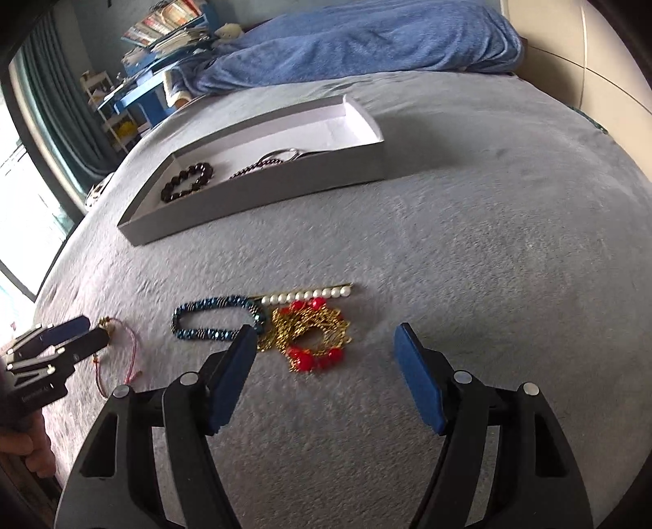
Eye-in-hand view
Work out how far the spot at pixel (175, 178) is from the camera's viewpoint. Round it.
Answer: 12 inches.
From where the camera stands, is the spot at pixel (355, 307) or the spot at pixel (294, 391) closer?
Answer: The spot at pixel (294, 391).
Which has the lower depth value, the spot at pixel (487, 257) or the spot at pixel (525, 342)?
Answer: The spot at pixel (525, 342).
